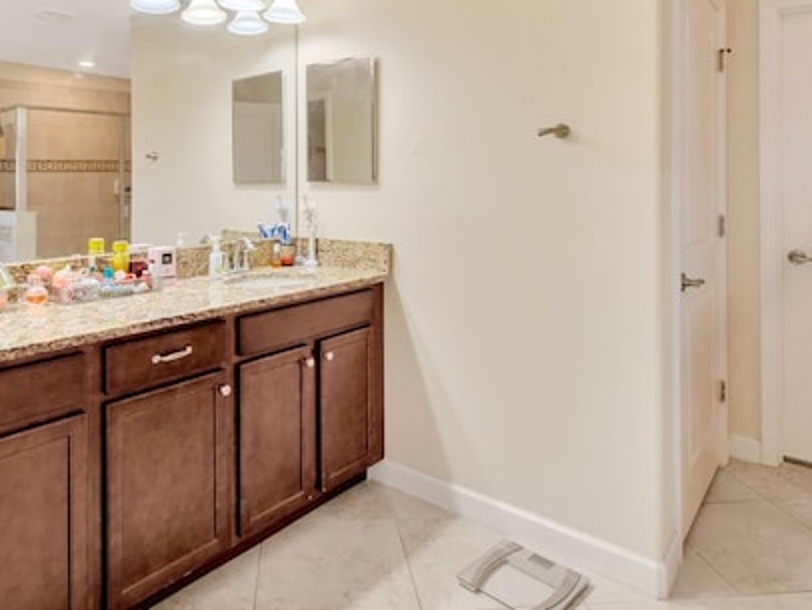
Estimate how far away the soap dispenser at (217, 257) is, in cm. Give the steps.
Edge pixels: (218, 236), (216, 277)
Physical span ≈ 17.0 cm
Apparent span = √((218 − 216)² + (277 − 236)²) = 41 px
Focal length ≈ 600 px
Depth = focal length × physical span / apparent span = 600 × 17.0 / 41 = 248.8 cm
